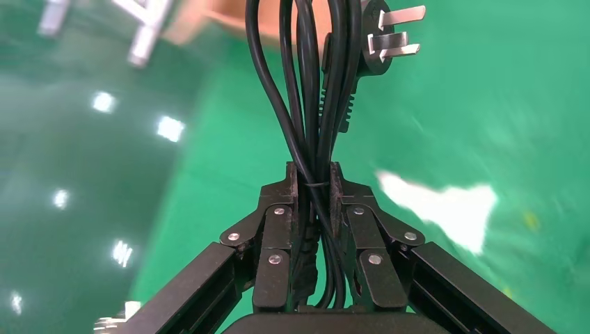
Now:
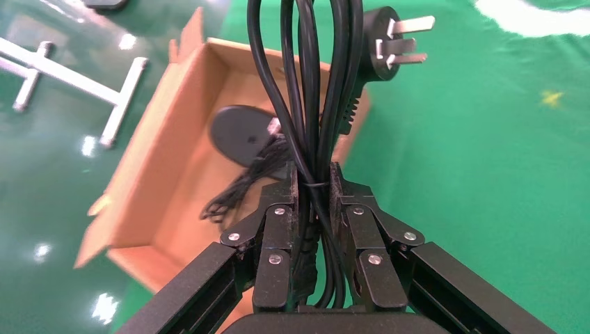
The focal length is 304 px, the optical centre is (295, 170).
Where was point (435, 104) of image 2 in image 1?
out of view
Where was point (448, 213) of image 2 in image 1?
out of view
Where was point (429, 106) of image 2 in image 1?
out of view
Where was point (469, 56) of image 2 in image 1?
out of view
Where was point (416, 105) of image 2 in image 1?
out of view
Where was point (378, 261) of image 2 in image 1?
on the gripper
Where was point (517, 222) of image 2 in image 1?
out of view
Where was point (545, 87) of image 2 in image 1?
out of view
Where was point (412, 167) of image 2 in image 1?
out of view
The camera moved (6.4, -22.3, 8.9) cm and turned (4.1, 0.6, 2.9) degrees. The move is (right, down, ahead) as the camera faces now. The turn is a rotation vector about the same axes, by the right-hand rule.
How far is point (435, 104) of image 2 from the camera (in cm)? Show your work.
In image 1: out of view, so can't triangulate
Depth by eye ~ 27.8 cm
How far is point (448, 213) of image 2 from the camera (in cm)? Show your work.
In image 1: out of view, so can't triangulate
Depth by eye ~ 25.6 cm
